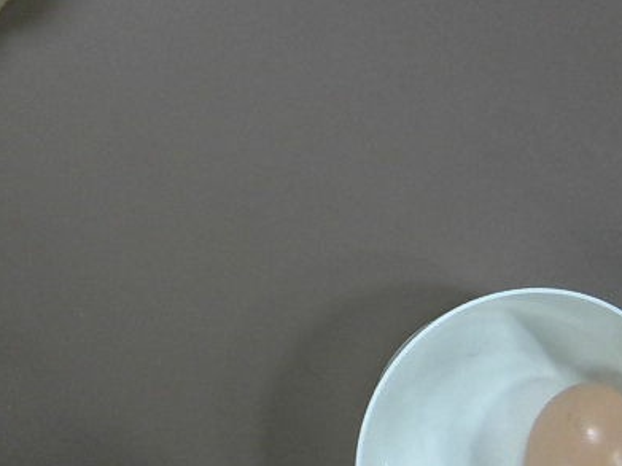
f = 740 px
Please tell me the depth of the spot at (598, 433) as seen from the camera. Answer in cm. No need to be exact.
About 26 cm.
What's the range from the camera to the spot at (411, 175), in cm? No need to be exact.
29 cm or so.
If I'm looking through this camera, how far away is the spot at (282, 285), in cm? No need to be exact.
28 cm, roughly.
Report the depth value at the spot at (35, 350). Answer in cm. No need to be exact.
Roughly 28 cm from the viewpoint.
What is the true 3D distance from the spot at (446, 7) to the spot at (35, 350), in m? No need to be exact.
Best guess: 0.20 m.
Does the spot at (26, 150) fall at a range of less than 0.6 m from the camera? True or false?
True.
